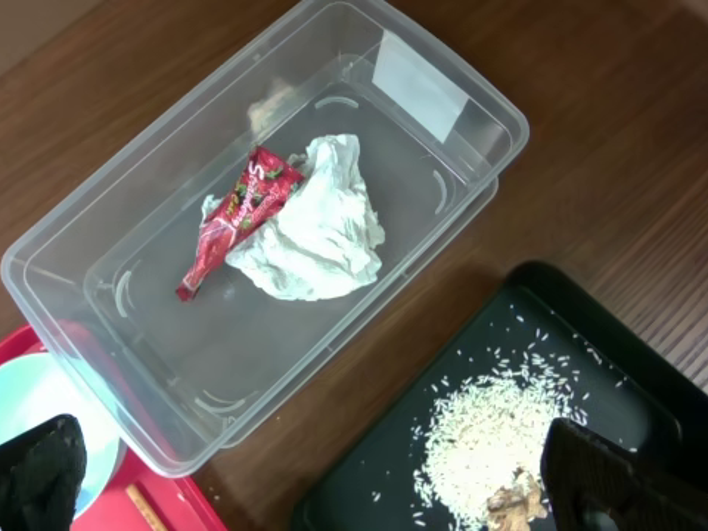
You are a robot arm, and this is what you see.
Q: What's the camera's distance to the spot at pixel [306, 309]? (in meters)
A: 0.388 meters
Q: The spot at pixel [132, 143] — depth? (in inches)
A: 12.3 inches
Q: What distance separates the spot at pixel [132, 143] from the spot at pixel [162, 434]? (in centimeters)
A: 19.2 centimeters
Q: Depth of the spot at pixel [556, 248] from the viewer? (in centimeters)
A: 41.4 centimeters
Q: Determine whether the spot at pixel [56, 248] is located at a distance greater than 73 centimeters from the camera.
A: nope
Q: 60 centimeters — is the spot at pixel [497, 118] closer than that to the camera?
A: yep
